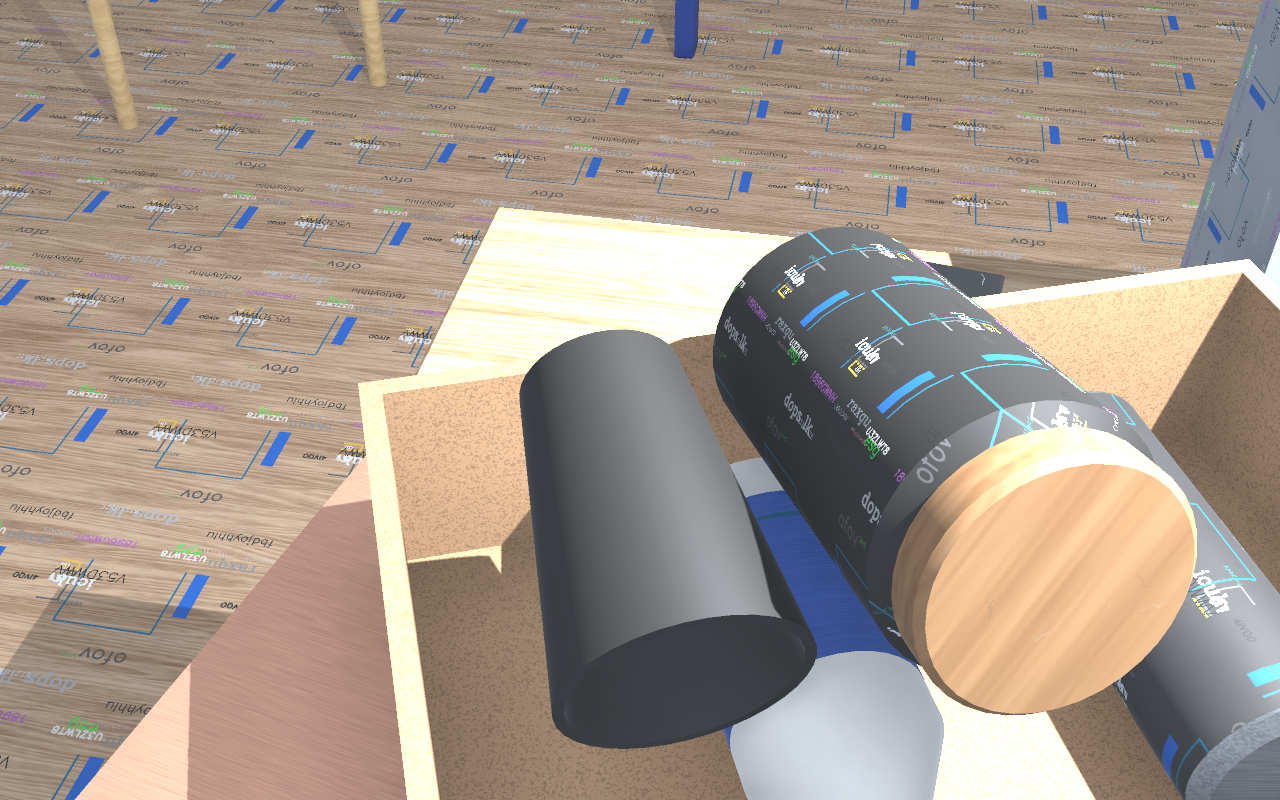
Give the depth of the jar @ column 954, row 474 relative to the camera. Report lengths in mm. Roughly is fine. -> 287 mm
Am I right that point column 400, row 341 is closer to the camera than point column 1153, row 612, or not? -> Nope
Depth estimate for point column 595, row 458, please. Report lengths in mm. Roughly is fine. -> 339 mm
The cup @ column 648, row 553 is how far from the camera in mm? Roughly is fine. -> 317 mm
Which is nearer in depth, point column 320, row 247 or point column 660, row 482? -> Point column 660, row 482
